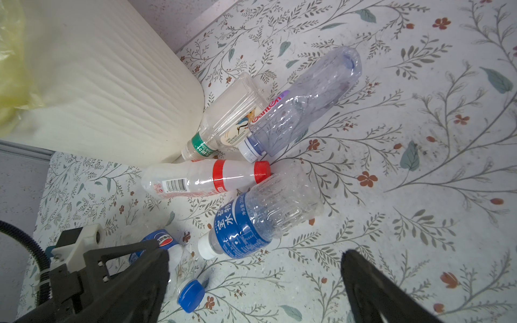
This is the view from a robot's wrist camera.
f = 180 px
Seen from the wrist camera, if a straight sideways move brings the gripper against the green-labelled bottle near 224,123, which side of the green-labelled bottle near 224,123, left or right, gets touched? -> Right.
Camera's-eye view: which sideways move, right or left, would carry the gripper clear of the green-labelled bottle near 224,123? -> Right.
